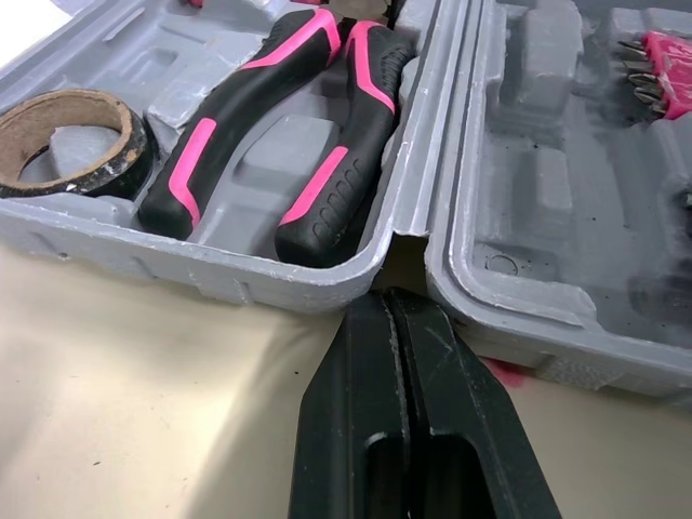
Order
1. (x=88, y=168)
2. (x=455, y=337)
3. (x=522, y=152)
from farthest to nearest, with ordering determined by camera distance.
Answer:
(x=522, y=152) → (x=88, y=168) → (x=455, y=337)

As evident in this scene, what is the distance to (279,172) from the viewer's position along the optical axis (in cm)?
11.0

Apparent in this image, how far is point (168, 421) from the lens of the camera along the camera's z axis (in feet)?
0.278

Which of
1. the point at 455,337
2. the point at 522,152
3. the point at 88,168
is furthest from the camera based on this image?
the point at 522,152

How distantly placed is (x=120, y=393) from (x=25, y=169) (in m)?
0.068

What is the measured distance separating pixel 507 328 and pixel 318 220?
0.139 feet

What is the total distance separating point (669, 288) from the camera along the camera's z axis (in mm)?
98

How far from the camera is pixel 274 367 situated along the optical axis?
0.296ft

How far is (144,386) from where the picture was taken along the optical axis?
89 mm

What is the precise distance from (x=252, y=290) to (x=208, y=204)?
3.5 cm

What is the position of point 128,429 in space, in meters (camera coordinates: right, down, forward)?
(-0.045, 0.034, 0.084)

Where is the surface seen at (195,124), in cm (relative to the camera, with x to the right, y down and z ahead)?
(-3.9, -3.5, 10.7)

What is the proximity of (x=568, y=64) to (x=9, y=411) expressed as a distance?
17.5 cm

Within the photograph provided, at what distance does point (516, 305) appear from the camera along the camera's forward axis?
2.94 inches

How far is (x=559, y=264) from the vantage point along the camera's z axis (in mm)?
104

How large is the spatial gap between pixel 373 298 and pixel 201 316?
0.040 meters

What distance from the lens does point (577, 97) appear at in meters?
0.140

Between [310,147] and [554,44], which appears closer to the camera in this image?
[310,147]

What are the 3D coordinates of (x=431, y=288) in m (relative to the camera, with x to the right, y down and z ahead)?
(0.016, 0.005, 0.080)

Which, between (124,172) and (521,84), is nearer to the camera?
(124,172)

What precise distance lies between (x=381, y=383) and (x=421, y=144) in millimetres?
58

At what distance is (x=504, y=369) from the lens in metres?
0.091
